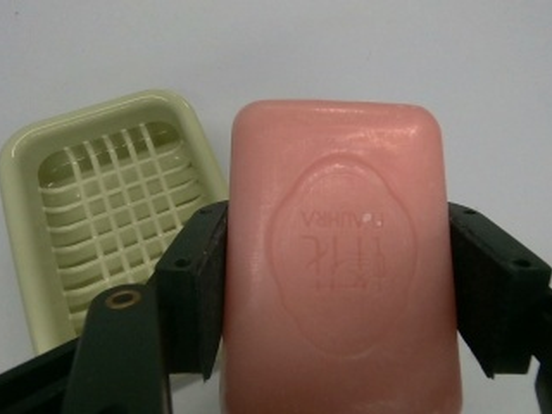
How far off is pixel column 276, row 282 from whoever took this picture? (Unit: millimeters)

70mm

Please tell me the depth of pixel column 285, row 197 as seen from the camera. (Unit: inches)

2.9in

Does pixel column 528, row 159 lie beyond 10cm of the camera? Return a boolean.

true

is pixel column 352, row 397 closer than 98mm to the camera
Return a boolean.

true

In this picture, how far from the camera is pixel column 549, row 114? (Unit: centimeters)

22.1cm

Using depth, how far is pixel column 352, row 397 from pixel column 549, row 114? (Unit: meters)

0.236m

